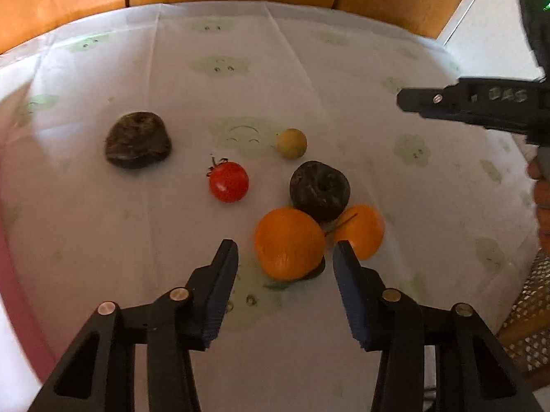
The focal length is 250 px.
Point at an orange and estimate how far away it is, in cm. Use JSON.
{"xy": [290, 244], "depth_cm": 12.9}
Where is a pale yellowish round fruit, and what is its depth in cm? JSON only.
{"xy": [292, 143], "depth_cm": 18.8}
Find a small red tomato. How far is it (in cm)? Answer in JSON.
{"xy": [229, 179], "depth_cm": 15.4}
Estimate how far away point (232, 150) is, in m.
0.19
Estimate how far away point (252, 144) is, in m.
0.20
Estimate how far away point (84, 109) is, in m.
0.17
